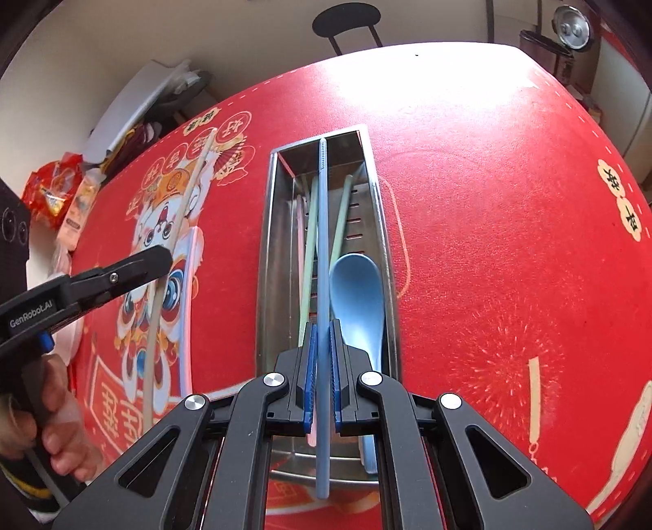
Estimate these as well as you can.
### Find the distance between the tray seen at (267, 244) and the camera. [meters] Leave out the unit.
0.192

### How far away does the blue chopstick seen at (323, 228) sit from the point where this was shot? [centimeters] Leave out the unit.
13.9

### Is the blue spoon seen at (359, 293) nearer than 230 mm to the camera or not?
yes

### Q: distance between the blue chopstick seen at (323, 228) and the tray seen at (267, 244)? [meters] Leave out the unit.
0.068

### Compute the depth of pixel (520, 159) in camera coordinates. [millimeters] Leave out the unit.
182

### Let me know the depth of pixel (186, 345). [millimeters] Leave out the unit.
231

